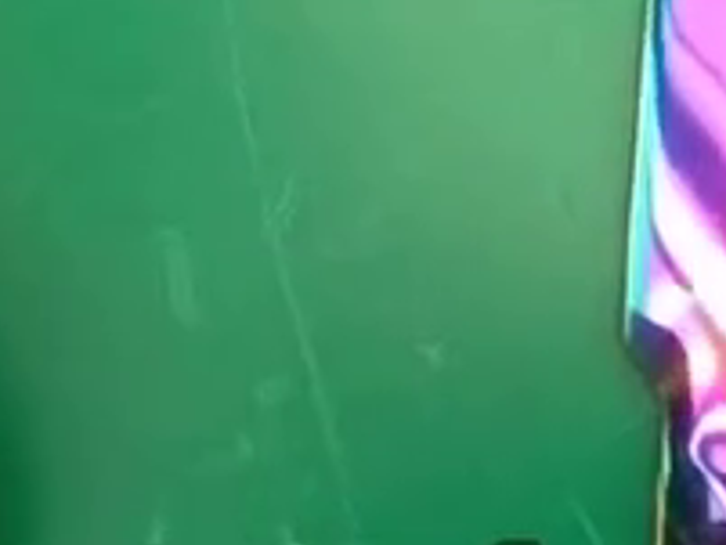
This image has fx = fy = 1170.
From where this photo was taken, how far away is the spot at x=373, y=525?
approximately 12.6 cm
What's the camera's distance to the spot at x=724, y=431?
approximately 11.8 cm
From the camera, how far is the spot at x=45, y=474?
approximately 13.1 cm
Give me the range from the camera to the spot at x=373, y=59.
approximately 13.1 cm
